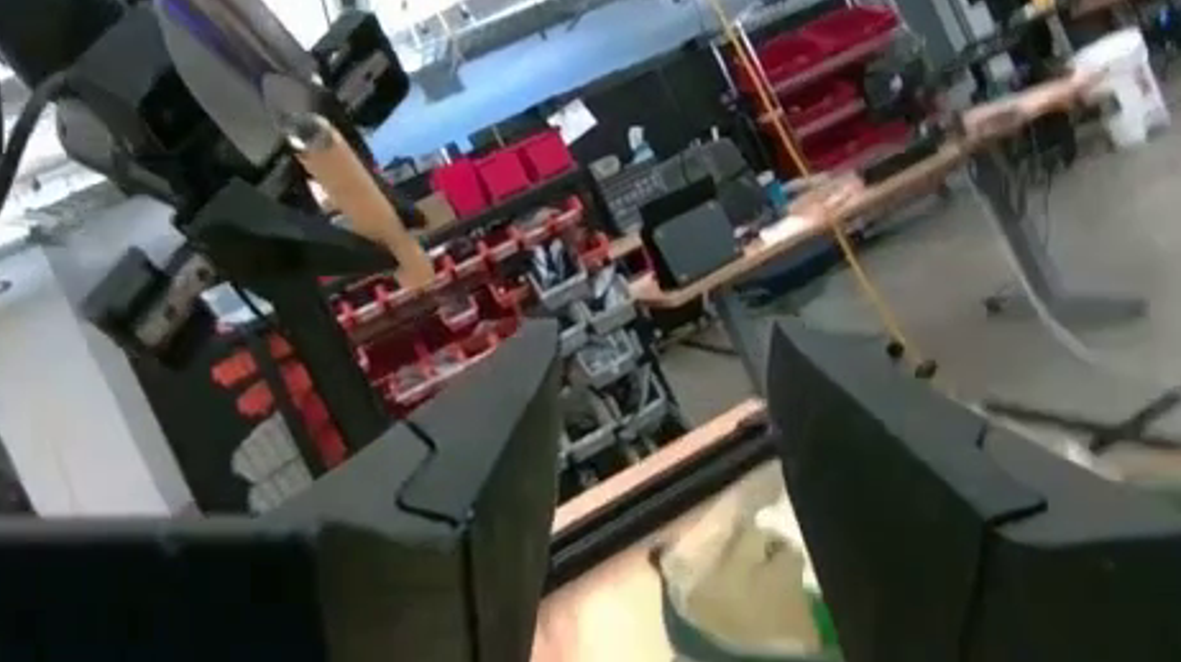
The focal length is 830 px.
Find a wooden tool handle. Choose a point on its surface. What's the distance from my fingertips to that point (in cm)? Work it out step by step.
Where the fingertips would meet: pixel (660, 350), depth ≈ 10.9 cm
Wooden tool handle: pixel (325, 154), depth ≈ 31.3 cm
Forward = object depth − fingertip depth = 31.3 − 10.9 = 20.4 cm
Right of the fingertips ≈ -10.7 cm
Down from the fingertips ≈ -3.9 cm
Distance = √(forward² + right² + down²) = √(20.4² + (-10.7)² + (-3.9)²) = 23.4 cm
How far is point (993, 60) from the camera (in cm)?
486.7
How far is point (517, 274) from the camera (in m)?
2.410
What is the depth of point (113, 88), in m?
0.328
